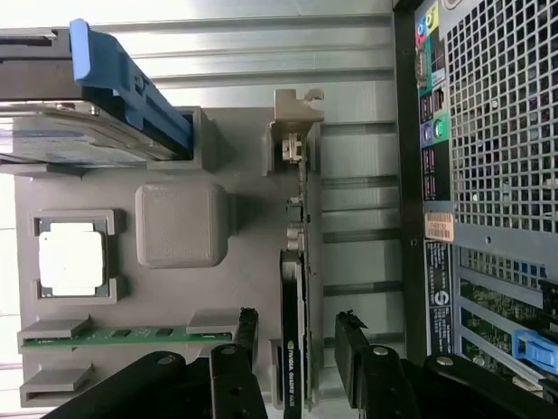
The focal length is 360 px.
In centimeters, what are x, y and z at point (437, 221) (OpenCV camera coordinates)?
(10.3, 0.8, 22.9)

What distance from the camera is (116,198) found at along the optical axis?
0.828ft

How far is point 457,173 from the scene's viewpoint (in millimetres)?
204

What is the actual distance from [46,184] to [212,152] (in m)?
0.121

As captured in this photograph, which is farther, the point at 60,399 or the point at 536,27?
the point at 60,399

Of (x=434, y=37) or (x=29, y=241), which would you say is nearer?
(x=434, y=37)

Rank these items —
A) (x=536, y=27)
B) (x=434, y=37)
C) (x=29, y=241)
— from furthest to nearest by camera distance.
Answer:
(x=29, y=241)
(x=434, y=37)
(x=536, y=27)

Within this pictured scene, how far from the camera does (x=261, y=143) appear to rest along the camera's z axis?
256mm

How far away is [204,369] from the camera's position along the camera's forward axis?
10.0cm

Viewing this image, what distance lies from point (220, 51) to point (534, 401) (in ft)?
0.860

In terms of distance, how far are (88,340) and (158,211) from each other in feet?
0.549

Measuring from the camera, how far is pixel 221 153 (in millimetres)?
256

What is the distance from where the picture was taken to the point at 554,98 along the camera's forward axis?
134 millimetres

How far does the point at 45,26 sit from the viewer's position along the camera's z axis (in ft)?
0.849

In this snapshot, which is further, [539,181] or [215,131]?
[215,131]

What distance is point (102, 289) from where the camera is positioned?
9.50 inches

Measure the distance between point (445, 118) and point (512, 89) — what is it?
0.058 metres

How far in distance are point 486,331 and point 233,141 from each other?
0.674ft

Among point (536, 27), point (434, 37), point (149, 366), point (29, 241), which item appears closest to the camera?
point (149, 366)

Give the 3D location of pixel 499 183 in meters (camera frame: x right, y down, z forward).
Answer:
(0.105, -0.012, 0.167)

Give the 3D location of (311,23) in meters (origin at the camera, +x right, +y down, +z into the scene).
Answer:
(0.024, -0.137, 0.262)

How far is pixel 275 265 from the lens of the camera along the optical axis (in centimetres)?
25.9
